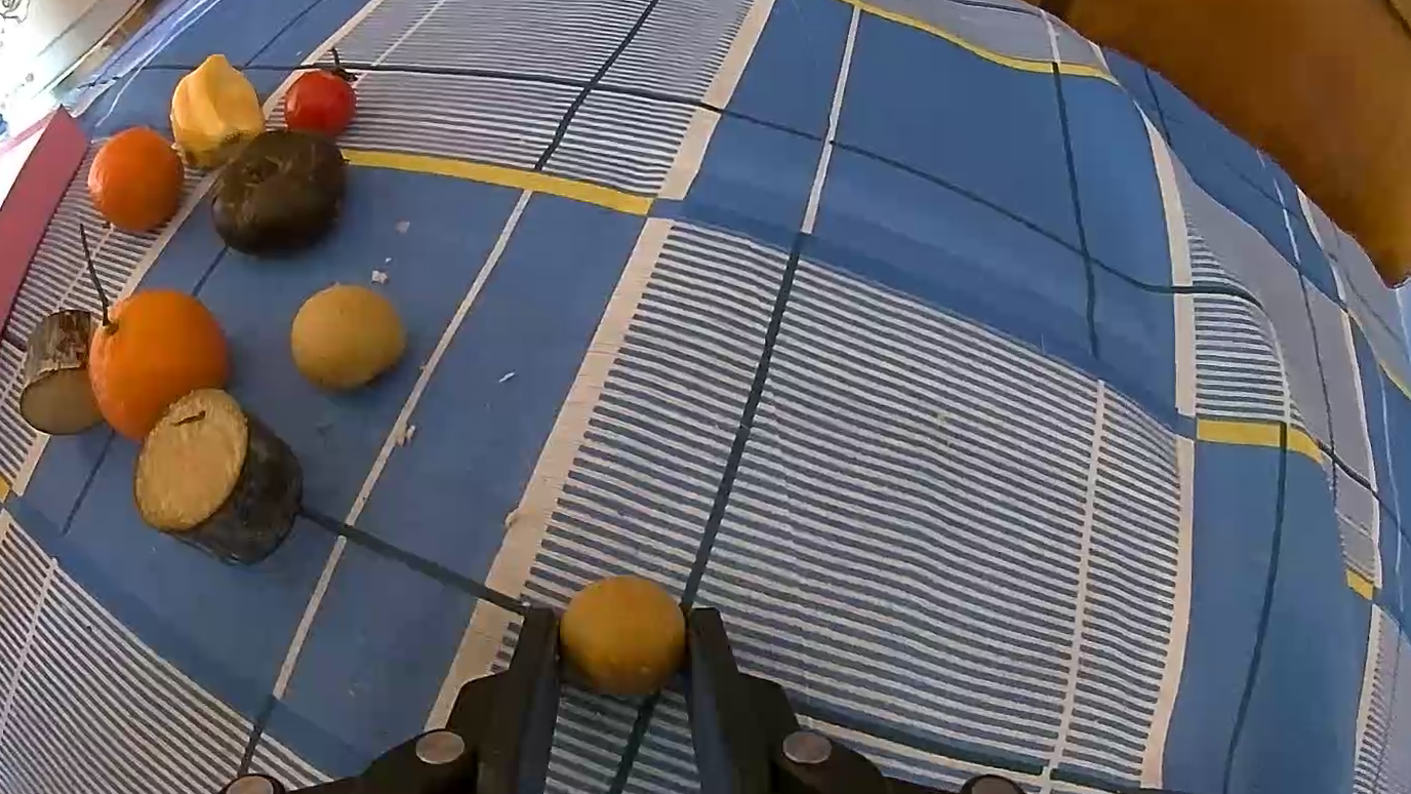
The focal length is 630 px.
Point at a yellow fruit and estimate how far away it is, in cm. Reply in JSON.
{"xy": [216, 112], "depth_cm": 17.0}
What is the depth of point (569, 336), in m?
0.149
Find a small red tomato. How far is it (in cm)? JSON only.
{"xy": [319, 102], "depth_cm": 16.8}
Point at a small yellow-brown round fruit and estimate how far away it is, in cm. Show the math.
Position in the image: (621, 633)
Endpoints: (559, 633), (686, 640)
Size in pixels = √((686 − 559)² + (640 − 633)²) = 127 px
Real size ≈ 2.3 cm
Depth = focal length × real size ÷ size in pixels = 630 × 2.3 ÷ 127 = 11.4 cm
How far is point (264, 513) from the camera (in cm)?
12.3
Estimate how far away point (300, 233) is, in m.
0.156
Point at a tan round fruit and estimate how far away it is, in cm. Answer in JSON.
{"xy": [348, 351], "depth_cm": 13.4}
